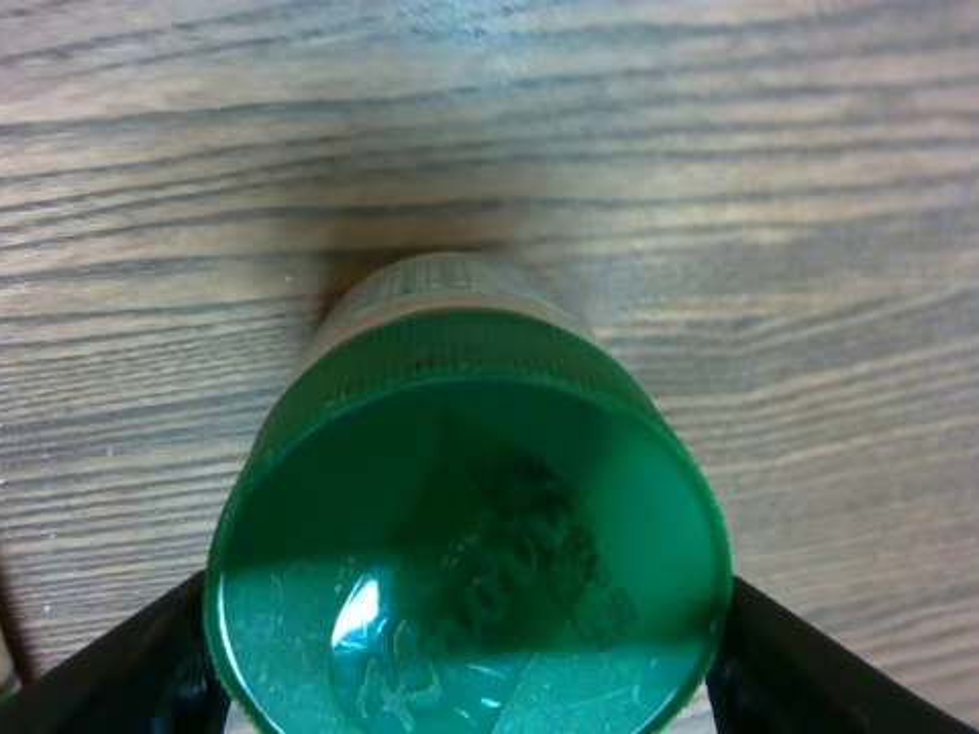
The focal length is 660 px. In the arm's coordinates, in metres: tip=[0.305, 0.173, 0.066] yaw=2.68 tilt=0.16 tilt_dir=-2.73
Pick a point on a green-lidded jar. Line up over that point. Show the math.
Green-lidded jar: pixel (470, 557)
Spot straight below the gripper: (474, 607)
Offset right in the picture ≈ -0.001 m
Offset up in the picture ≈ 0.016 m
Picture right, in the arm's axes = (cos(yaw), sin(yaw)) = (cos(2.68), sin(2.68)) = (-0.895, 0.445)
Picture up, in the arm's axes = (-sin(yaw), cos(yaw)) = (-0.445, -0.895)
Move = offset right × picture right + offset up × picture up = -0.001 × (-0.895, 0.445) + 0.016 × (-0.445, -0.895) = (-0.006, -0.015) m
Target = tip + move = (0.305, 0.173) + (-0.006, -0.015) = (0.299, 0.158) m
Distance to move = √((-0.006)² + (-0.015)²) = 0.016 m
Lined up already (within 0.02 m)? 0.016 < 0.02, so yes
